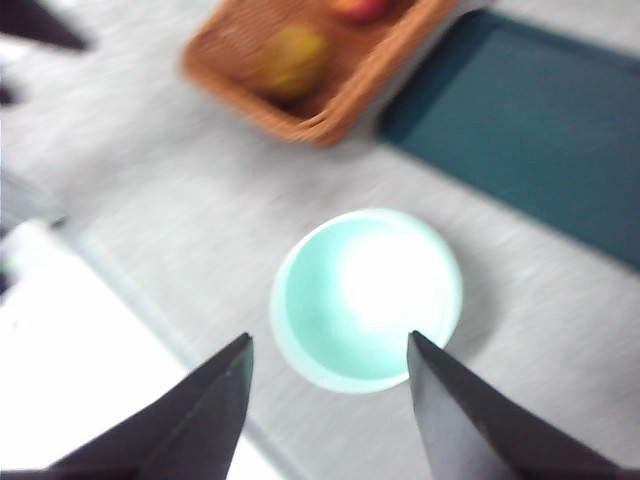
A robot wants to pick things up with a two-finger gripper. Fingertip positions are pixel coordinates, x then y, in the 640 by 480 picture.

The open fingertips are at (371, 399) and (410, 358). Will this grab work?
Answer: No

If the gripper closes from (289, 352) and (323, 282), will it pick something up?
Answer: No

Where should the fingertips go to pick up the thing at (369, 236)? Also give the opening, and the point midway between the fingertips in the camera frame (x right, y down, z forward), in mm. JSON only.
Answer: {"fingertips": [[273, 315], [340, 299]], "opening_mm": 54, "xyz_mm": [-16, 52, 338]}

